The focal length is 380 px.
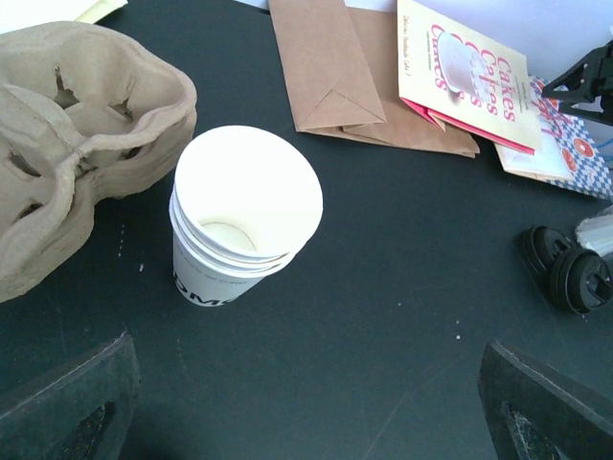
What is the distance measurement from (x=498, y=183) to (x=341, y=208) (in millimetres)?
303

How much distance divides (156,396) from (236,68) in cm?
37.6

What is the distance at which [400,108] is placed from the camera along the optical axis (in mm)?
543

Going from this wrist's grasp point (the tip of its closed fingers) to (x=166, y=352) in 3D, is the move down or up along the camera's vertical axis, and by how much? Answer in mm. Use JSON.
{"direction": "down", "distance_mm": 60}

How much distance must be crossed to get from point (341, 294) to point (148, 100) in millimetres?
243

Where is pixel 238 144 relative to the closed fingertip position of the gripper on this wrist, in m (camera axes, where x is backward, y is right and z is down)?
(-0.135, -0.043, -0.087)

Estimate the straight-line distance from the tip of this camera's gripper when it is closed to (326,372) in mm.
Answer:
258

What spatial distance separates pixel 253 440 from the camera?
289 millimetres

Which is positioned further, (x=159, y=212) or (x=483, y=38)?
(x=483, y=38)

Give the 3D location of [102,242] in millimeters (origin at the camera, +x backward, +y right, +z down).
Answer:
(-308, -169, 8)

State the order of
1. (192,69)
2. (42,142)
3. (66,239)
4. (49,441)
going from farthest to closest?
(192,69) → (66,239) → (42,142) → (49,441)

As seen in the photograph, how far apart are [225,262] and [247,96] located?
301 mm

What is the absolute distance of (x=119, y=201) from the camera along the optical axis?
0.33 metres

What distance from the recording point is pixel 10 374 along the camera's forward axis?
9.73 inches

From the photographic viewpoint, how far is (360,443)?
1.052 ft

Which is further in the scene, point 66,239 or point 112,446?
point 66,239

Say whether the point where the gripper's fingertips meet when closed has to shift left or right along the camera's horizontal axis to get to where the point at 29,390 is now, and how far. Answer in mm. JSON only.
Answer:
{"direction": "left", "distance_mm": 50}

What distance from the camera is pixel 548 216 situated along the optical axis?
0.60 metres

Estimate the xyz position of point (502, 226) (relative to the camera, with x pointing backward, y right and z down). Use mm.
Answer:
(-537, 279, -9)

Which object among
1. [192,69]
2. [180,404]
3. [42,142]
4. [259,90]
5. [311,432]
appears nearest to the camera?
[42,142]

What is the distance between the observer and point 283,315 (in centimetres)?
34.5

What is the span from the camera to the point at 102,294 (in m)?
0.29

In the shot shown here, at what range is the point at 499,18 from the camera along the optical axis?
66.1 centimetres

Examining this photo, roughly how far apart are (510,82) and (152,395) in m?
0.69

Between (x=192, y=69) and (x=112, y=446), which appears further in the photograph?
(x=192, y=69)

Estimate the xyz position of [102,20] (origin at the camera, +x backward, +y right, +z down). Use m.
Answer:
(-0.412, -0.228, -0.235)

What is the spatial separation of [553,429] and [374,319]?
321 mm
